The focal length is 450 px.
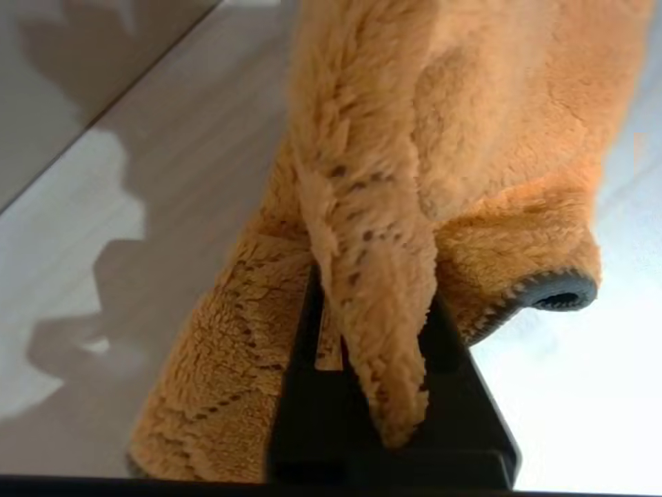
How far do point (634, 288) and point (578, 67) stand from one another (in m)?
0.07

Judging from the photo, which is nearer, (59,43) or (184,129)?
(59,43)

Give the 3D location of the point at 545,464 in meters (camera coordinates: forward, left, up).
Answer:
(0.146, -0.070, -0.071)

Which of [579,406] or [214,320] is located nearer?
[214,320]

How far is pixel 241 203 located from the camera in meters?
0.14

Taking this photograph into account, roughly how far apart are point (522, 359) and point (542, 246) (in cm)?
4.2

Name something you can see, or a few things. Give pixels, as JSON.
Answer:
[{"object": "cloth", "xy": [448, 138]}]

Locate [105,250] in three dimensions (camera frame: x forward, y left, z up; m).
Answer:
(0.138, 0.070, -0.001)

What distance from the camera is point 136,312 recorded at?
0.460ft

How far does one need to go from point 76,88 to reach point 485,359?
0.474ft

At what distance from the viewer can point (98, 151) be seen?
0.444 feet

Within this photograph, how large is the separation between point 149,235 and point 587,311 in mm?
139

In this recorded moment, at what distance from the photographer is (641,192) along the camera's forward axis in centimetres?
13.8

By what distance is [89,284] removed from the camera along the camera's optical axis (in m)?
0.14

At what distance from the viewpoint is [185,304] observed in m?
0.14

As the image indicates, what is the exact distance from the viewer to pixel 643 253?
140mm

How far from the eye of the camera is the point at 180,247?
13.8cm

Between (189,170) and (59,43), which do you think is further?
(189,170)
